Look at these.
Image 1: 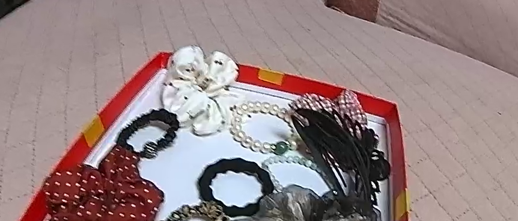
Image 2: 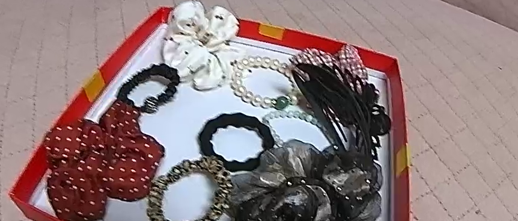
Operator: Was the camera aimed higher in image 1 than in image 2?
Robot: yes
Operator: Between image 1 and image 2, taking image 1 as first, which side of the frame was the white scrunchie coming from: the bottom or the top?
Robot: the bottom
